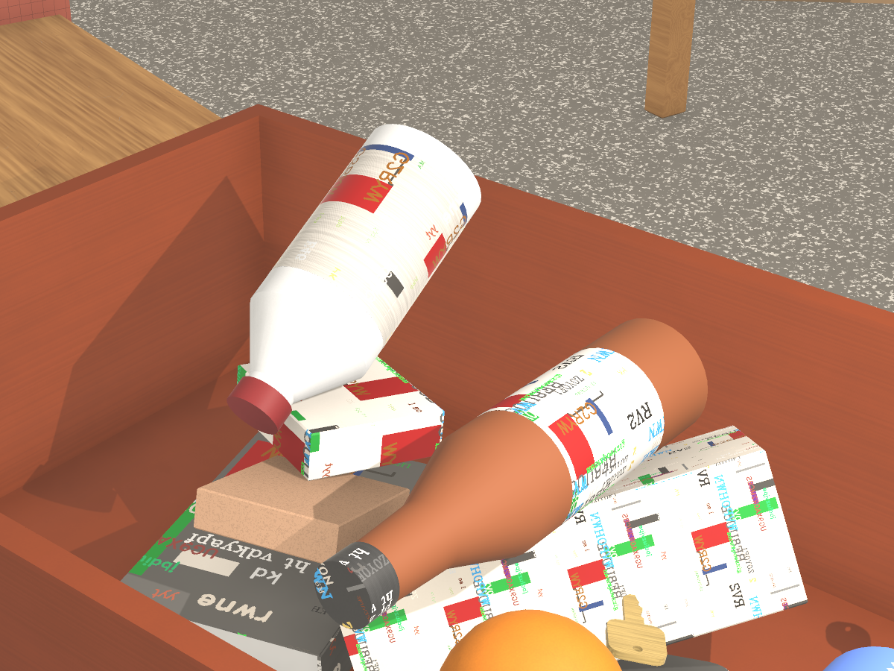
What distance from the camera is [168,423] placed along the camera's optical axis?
3.427ft

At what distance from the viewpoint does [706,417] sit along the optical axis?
2.993ft

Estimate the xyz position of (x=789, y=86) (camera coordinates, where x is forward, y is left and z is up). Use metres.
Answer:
(3.378, -0.685, 0.499)

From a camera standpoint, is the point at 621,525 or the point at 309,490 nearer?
the point at 621,525

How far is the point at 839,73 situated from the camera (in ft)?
11.306

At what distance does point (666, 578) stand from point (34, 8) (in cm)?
116.7

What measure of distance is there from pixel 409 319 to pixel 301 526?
26.7 centimetres

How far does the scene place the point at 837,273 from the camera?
2656mm

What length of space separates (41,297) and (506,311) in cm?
26.4

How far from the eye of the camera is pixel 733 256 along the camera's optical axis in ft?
8.876

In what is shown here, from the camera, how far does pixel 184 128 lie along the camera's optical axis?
146.8 cm

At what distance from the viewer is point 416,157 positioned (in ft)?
2.845

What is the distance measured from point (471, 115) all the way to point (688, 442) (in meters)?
2.441

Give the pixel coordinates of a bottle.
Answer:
(353,271)

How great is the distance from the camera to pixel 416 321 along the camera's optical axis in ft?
3.365

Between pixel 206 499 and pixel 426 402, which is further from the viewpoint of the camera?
pixel 426 402

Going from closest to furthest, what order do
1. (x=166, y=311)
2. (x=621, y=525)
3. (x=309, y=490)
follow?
(x=621, y=525)
(x=309, y=490)
(x=166, y=311)

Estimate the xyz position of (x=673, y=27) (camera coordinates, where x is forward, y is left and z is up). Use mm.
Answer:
(3128, -419, 569)
